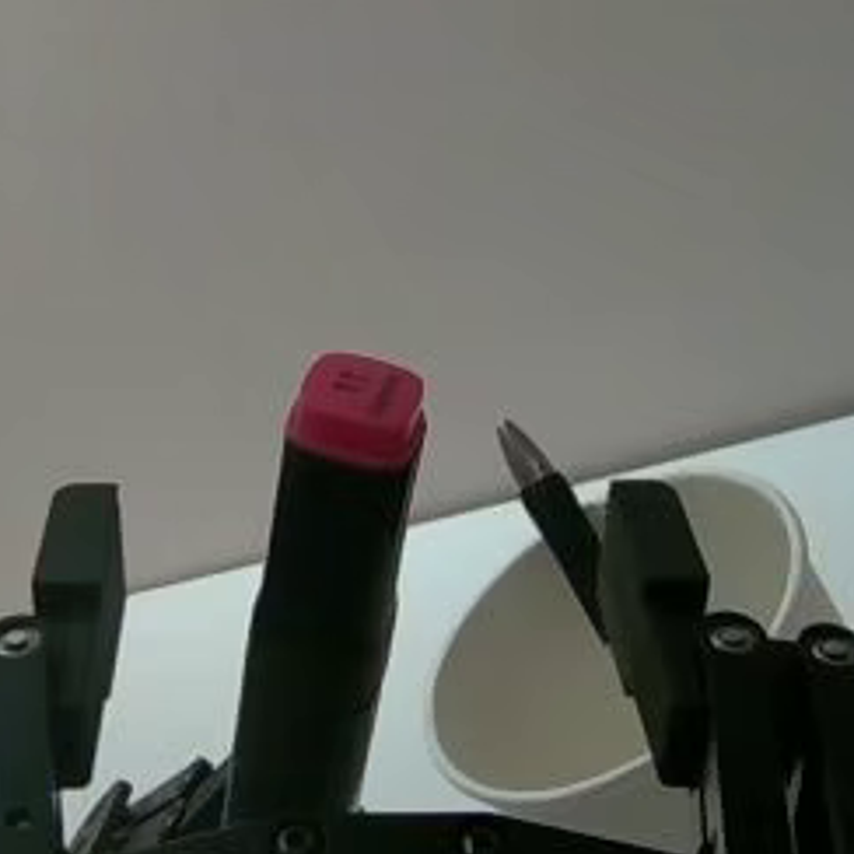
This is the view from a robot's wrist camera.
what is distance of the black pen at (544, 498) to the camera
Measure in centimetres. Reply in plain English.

The black pen at (544, 498) sits 31.8 centimetres from the camera.

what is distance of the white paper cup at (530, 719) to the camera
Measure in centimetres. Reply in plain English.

The white paper cup at (530, 719) sits 30.7 centimetres from the camera.

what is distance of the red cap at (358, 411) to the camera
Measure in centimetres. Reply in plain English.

The red cap at (358, 411) sits 14.5 centimetres from the camera.

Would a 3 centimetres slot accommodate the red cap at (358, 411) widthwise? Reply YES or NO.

YES.

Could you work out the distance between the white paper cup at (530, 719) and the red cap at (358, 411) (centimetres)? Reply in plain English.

Taking depth into account, the white paper cup at (530, 719) and the red cap at (358, 411) are 19.1 centimetres apart.

